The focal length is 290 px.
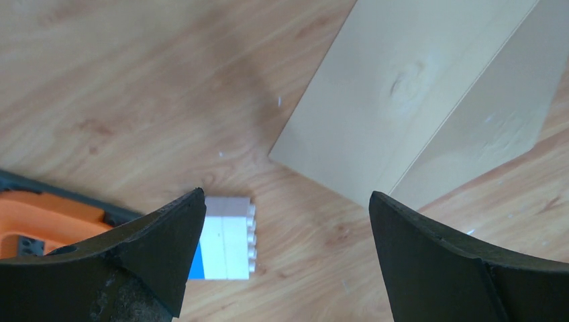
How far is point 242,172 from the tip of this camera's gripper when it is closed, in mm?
103

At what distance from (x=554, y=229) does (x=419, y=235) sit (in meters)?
0.283

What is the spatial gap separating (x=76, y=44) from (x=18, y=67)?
0.047 meters

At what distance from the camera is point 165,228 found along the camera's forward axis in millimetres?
101

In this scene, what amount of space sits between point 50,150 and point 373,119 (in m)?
0.261

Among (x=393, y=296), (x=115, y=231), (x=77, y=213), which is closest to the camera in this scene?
(x=115, y=231)

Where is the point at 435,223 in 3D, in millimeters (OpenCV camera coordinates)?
(52, 21, 104)

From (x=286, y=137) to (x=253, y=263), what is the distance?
113 millimetres

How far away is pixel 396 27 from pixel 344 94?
58 mm

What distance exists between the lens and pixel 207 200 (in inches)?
9.71

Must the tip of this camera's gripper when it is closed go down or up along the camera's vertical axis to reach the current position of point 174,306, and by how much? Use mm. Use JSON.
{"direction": "down", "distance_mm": 38}

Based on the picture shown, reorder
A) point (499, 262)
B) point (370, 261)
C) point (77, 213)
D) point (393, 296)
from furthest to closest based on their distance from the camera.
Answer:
point (370, 261) > point (77, 213) > point (393, 296) > point (499, 262)

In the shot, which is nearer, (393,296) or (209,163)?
(393,296)

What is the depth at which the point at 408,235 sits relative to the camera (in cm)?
10.2

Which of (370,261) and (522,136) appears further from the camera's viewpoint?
(370,261)

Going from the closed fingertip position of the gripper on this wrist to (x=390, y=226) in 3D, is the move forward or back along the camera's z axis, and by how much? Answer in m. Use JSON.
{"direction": "back", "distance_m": 0.029}

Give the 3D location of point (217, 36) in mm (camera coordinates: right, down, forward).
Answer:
(-51, -89, 202)

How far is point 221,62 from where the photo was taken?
20.9cm

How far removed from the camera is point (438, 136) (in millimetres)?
235

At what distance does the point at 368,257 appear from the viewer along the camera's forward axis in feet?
0.931

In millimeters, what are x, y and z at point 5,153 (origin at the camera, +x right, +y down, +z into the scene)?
(-230, -9, 232)

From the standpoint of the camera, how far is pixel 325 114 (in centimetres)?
22.6

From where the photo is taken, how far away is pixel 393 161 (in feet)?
0.797

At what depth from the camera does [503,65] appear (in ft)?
0.704

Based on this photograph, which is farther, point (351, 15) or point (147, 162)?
point (147, 162)

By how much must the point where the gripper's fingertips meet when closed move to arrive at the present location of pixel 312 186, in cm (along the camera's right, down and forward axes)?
(2.1, 0.2, 10.2)

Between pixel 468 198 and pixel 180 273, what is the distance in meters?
0.250
